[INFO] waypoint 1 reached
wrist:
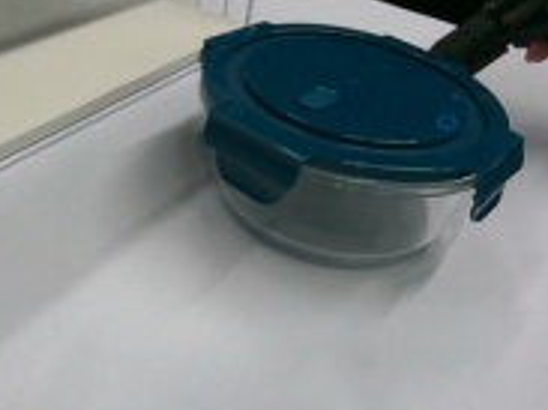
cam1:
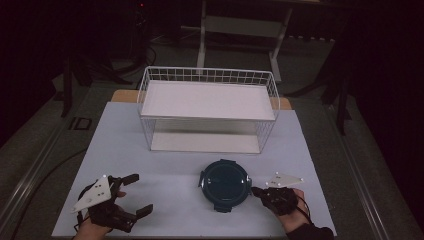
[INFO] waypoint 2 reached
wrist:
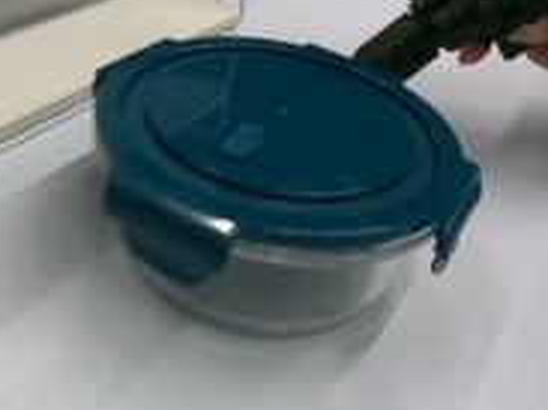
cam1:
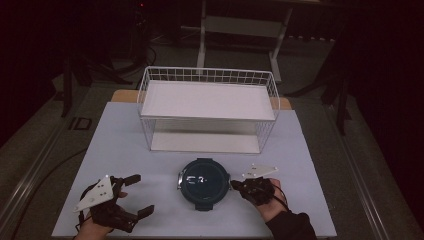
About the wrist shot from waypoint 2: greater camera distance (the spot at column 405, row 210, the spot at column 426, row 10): spot at column 426, row 10
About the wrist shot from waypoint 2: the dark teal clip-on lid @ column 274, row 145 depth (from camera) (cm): 24.2
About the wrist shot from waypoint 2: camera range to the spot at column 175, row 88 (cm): 26.2
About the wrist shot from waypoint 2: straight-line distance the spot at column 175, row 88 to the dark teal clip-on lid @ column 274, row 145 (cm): 5.2
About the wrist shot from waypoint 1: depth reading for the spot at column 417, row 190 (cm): 28.5
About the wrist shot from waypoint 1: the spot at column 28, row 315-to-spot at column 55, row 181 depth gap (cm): 6.9
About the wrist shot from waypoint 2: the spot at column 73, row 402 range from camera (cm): 22.0
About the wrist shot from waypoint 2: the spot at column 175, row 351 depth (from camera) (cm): 24.4
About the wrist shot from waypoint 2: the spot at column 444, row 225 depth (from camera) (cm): 22.6
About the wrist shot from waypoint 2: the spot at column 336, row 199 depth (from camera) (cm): 22.4
